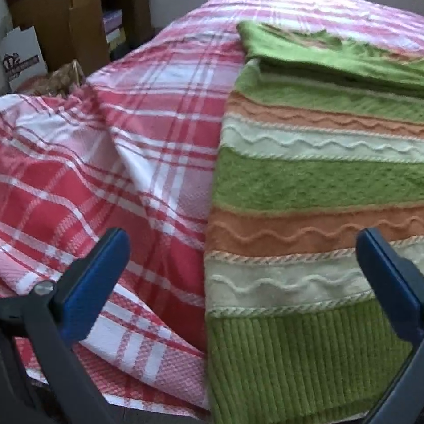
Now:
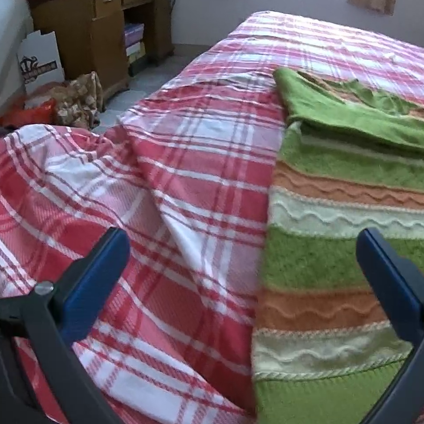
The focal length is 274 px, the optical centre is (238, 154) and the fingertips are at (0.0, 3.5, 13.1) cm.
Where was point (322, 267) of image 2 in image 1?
[280, 187]
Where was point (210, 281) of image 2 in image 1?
[158, 202]
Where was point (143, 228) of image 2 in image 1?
[100, 164]
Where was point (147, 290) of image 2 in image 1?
[101, 221]
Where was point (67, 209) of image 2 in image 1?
[31, 154]
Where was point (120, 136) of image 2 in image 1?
[87, 94]
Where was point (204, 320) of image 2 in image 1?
[155, 247]
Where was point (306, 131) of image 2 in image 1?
[266, 69]
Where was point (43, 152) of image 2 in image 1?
[15, 114]
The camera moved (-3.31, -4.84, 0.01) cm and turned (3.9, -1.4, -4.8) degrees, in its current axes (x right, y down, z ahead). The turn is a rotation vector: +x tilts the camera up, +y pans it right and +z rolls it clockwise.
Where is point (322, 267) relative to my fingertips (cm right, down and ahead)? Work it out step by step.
Match in image 1: (280, 187)
Lens distortion: too large to triangulate
Depth by eye ~ 19.3 cm
Right of the camera ~ 6.6 cm
Down from the camera ~ 8.8 cm
From the fingertips = (right, down, depth) - fingertips = (6.6, 8.8, 19.3) - (0.0, 3.5, 13.1) = (6.6, 5.3, 6.2) cm
Is that point where the fingertips would close? no
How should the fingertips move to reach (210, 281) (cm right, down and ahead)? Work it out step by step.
Match in image 1: (158, 202)
Lens distortion: too large to triangulate
Depth by eye ~ 17.3 cm
Right of the camera ~ -1.9 cm
Down from the camera ~ 8.8 cm
From the fingertips = (right, down, depth) - fingertips = (-1.9, 8.8, 17.3) - (0.0, 3.5, 13.1) = (-1.9, 5.3, 4.2) cm
Is that point where the fingertips would close? no
